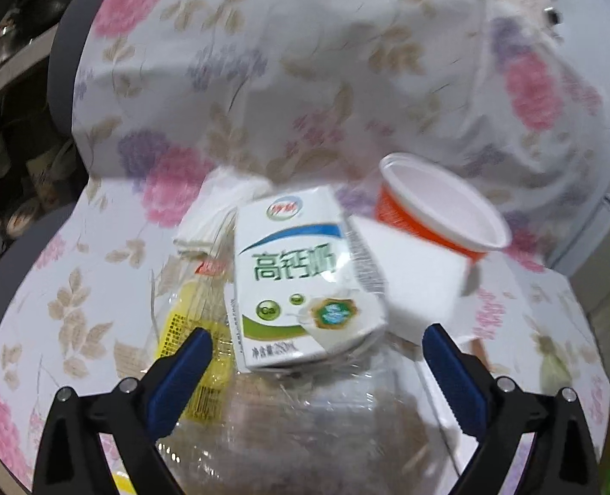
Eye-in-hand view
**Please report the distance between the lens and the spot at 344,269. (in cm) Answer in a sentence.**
From the lens, the spot at 344,269 is about 14.2 cm away.

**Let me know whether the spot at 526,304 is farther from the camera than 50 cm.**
No.

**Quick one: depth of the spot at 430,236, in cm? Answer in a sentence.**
The z-distance from the camera to the spot at 430,236 is 19.1 cm.

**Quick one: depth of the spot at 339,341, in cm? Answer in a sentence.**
In camera coordinates, the spot at 339,341 has a depth of 10.8 cm.

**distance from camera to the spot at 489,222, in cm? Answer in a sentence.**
Seen from the camera, the spot at 489,222 lies at a depth of 22.9 cm.

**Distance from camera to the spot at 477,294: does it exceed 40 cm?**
No.

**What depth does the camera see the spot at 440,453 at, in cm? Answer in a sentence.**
The camera sees the spot at 440,453 at a depth of 12.0 cm.

